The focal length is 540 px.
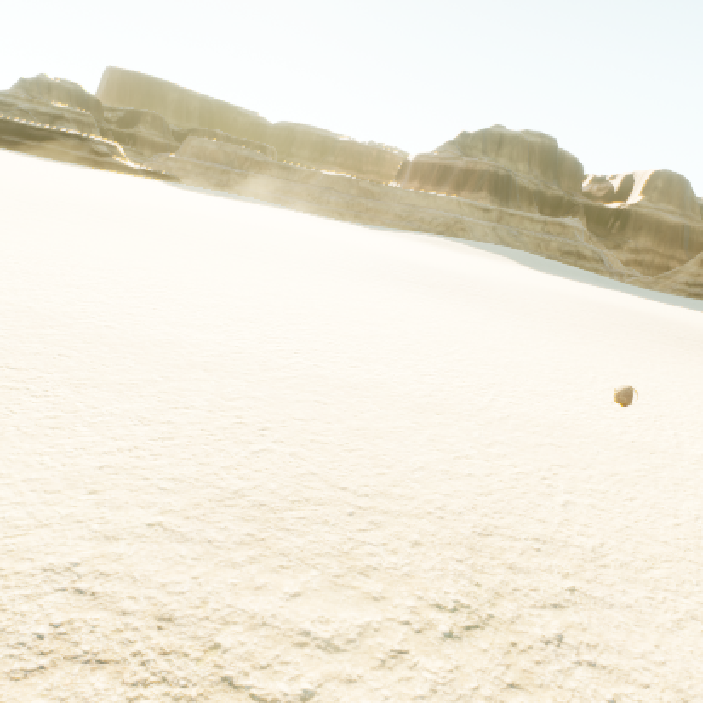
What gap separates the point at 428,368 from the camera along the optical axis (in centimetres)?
1134

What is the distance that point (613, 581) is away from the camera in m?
5.11

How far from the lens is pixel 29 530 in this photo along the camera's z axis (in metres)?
4.38

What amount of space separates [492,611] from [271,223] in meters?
47.8

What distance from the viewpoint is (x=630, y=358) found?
58.4ft

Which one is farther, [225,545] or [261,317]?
[261,317]

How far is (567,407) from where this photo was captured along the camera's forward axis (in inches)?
415

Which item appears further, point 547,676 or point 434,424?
point 434,424

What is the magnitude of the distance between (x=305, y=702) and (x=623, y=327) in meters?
27.2

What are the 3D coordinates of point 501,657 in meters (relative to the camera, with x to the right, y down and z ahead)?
(1.09, 2.21, 3.93)

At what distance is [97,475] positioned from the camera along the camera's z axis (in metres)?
5.27

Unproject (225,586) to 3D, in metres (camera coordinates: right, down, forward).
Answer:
(-0.92, 1.74, 4.16)

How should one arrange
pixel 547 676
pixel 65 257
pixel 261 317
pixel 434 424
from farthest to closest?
pixel 65 257 → pixel 261 317 → pixel 434 424 → pixel 547 676

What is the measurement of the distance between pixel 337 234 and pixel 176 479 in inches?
2071

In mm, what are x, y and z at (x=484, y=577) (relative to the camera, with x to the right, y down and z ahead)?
(1183, 1996, 4804)

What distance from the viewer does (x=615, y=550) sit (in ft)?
18.5

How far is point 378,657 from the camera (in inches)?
148

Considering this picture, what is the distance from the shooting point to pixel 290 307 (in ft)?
48.1

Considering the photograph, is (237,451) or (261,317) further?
(261,317)

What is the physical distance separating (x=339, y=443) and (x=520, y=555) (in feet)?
8.53

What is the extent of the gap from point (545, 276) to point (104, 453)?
2416 inches

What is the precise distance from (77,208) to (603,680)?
3006cm

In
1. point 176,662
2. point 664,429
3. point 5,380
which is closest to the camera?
point 176,662
